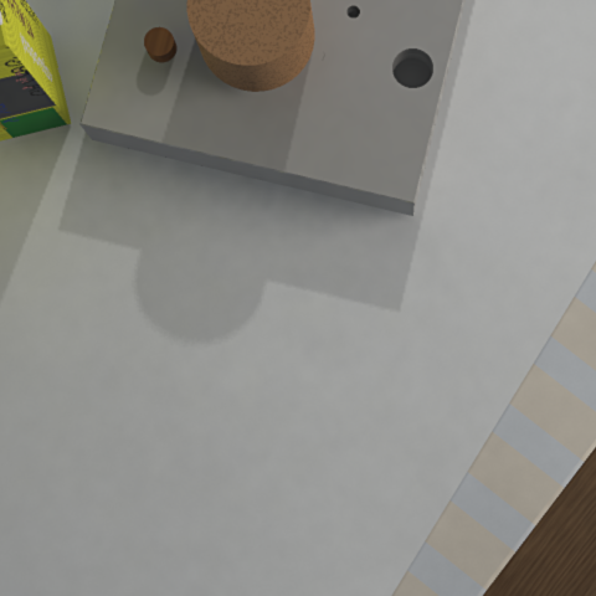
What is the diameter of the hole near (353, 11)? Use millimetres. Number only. 5
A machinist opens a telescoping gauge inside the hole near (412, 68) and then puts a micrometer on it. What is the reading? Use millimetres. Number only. 17
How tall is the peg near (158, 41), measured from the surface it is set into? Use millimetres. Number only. 9
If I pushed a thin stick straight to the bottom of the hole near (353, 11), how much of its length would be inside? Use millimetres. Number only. 7
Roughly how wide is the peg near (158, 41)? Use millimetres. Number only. 12
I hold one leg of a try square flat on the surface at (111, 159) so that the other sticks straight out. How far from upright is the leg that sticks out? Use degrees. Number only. 0
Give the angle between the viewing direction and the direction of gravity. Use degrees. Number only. 9
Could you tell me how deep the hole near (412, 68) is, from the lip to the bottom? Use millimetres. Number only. 13
